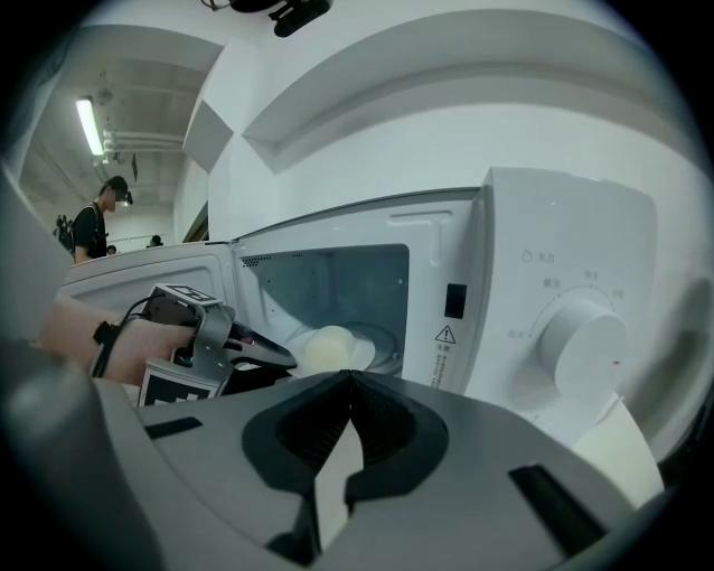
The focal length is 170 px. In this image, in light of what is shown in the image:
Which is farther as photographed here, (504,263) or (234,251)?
(234,251)

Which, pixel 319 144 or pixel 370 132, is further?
pixel 319 144

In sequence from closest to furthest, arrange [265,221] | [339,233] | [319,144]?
1. [339,233]
2. [319,144]
3. [265,221]

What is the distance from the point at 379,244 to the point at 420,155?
0.365 m

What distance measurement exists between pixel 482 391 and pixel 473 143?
44.5cm

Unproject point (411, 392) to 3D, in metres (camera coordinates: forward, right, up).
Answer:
(0.077, 0.028, -0.055)

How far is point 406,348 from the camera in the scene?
4.65 inches

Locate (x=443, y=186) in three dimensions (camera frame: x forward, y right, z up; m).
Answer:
(0.313, 0.188, 0.215)

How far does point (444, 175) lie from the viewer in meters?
0.306

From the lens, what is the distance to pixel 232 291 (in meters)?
0.247

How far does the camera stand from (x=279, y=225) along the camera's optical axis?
0.170 meters

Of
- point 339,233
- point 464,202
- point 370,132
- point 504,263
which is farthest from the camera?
point 370,132

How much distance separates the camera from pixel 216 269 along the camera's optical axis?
22.4cm

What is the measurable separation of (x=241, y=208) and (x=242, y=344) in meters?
0.566

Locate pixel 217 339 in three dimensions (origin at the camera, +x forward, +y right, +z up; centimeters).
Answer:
(14.0, -14.3, -5.6)

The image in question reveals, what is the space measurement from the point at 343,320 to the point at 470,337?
1.230 ft

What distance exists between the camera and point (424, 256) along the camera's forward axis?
0.099m

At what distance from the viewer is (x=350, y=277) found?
442 mm

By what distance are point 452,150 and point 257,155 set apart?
2.230 feet

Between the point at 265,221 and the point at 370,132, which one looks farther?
the point at 265,221

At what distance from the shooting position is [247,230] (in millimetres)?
541

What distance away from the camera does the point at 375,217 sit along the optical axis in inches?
4.39

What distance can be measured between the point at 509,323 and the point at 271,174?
0.813m
